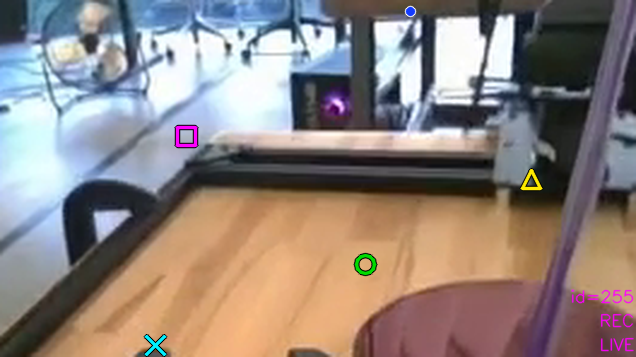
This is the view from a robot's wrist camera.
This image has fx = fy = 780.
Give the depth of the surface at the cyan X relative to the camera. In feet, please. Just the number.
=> 1.9
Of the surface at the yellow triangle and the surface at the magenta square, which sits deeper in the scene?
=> surface at the magenta square
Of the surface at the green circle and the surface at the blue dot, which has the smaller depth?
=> surface at the green circle
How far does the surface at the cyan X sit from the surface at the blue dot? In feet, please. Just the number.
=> 5.4
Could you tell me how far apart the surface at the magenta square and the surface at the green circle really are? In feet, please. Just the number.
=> 10.9
